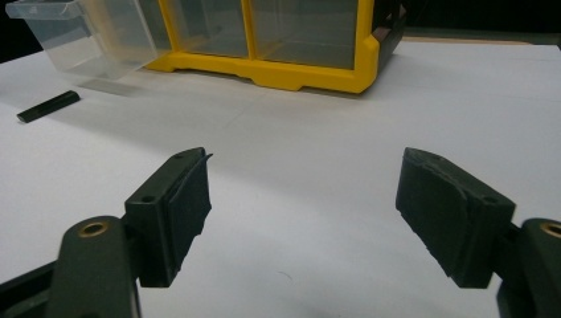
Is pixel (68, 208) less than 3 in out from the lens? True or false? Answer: False
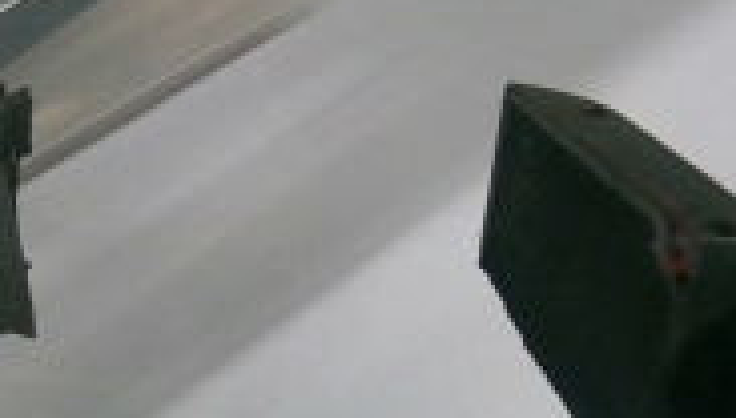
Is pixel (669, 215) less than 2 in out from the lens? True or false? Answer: False
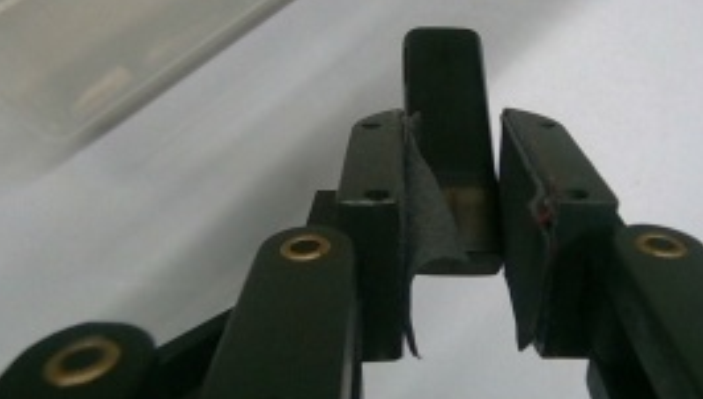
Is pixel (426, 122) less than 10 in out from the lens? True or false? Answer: True
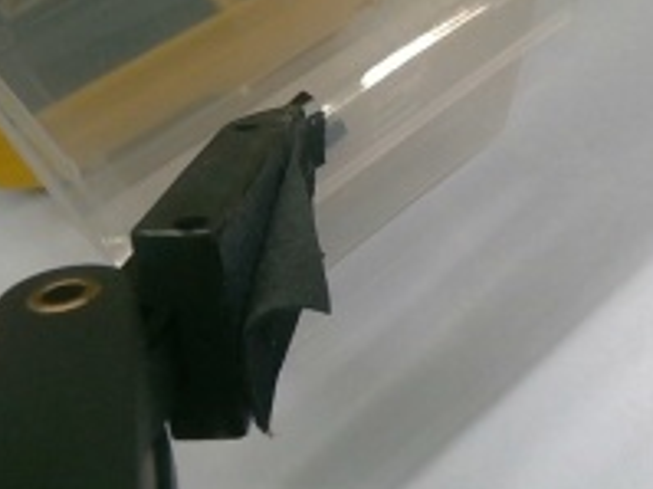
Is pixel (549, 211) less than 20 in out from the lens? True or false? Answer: True
